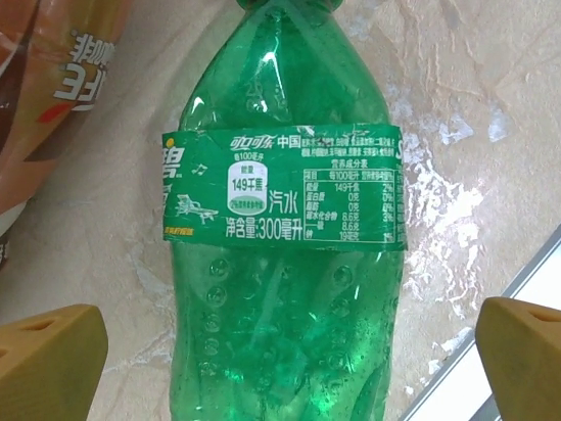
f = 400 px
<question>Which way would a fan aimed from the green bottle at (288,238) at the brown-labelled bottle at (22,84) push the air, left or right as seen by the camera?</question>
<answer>Left</answer>
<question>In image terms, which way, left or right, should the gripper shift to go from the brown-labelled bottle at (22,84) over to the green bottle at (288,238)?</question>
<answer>Right</answer>
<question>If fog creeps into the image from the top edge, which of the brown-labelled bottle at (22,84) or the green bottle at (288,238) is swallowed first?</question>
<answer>The brown-labelled bottle</answer>
